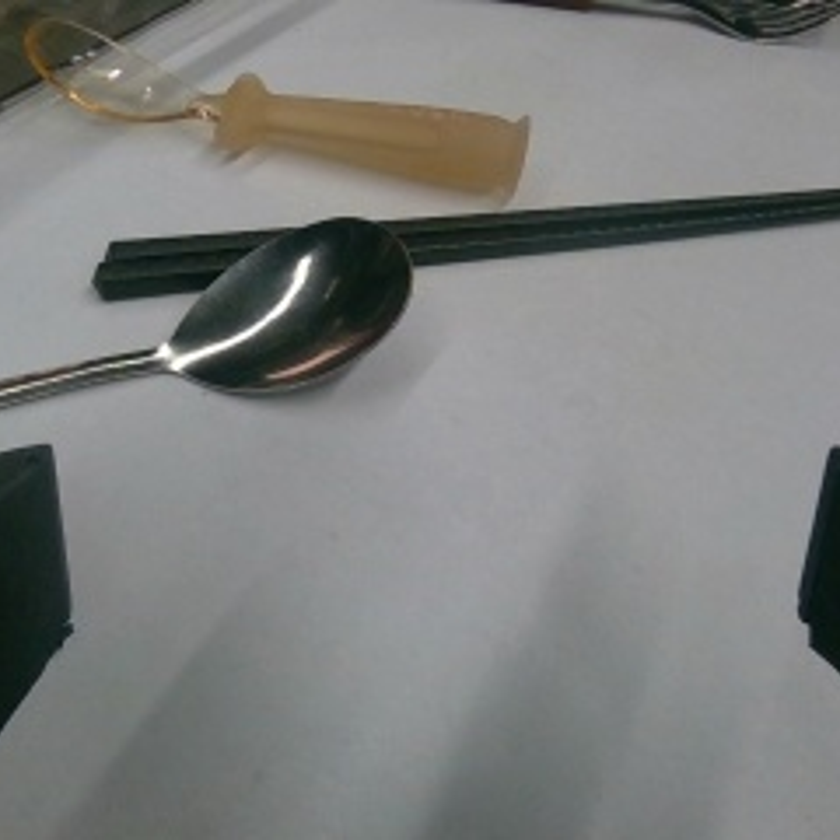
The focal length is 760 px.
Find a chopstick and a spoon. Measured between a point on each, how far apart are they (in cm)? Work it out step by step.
Chopstick: at (169, 264), depth ≈ 16.7 cm
Spoon: at (442, 148), depth ≈ 19.3 cm
Offset in the image plane ≈ 7.2 cm
Depth offset = 19.3 - 16.7 = 2.6 cm
Total distance = sqrt(offset in the image plane^2 + depth offset^2) = sqrt(7.2^2 + 2.6^2) = 7.7 cm
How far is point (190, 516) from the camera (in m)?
0.137
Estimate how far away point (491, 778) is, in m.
0.117
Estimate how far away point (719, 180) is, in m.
0.223
